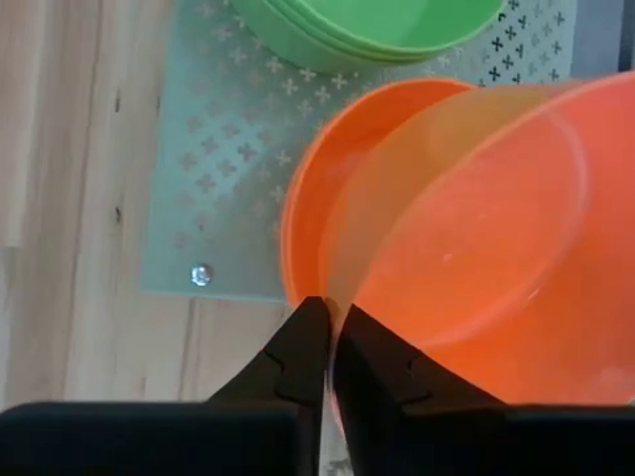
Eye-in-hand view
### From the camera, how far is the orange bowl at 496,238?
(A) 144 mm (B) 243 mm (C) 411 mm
A

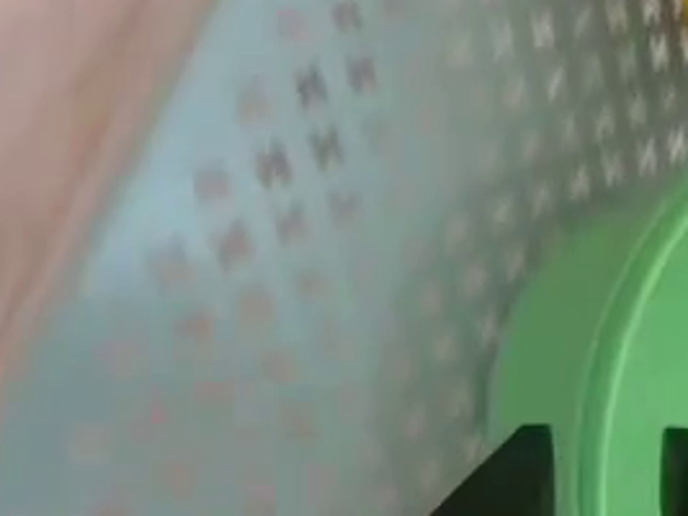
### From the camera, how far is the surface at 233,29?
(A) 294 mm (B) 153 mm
B

